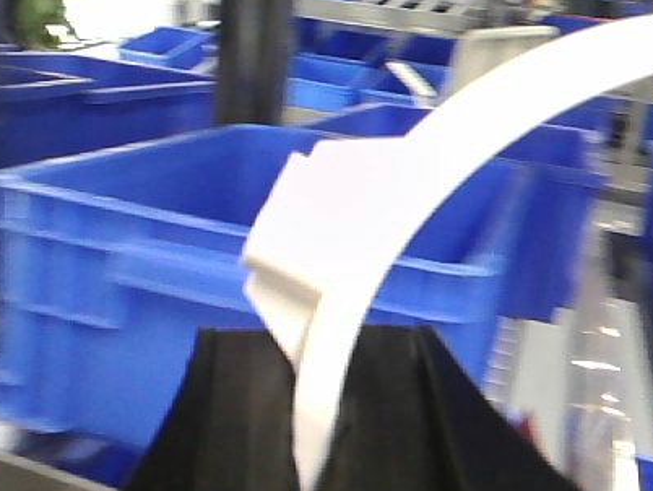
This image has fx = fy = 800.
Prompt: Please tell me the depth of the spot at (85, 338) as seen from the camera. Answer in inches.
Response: Approximately 20.5in

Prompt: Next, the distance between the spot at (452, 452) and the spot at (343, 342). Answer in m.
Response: Approximately 0.023m

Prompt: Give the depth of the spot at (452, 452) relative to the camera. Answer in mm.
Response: Approximately 87mm

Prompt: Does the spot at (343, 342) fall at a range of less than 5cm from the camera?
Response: No

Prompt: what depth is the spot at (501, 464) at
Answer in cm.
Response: Approximately 8.5cm

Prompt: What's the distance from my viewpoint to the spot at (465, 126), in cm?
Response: Approximately 11.1cm

